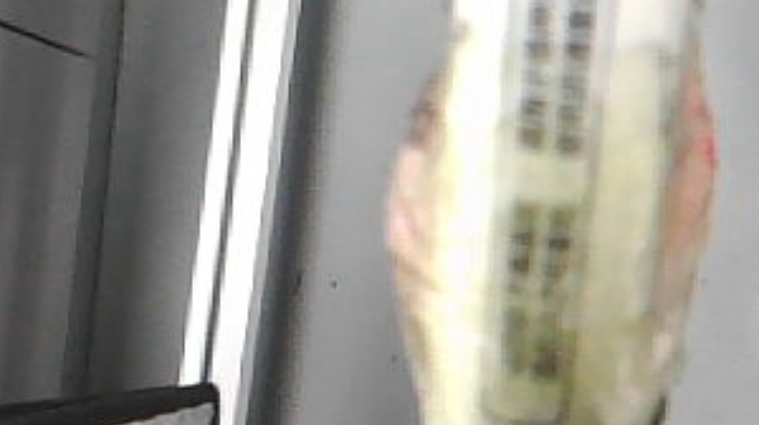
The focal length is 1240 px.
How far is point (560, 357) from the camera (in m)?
0.082
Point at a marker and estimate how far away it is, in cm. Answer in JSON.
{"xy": [550, 190], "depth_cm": 7.6}
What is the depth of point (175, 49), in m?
1.050
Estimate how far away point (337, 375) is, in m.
1.020
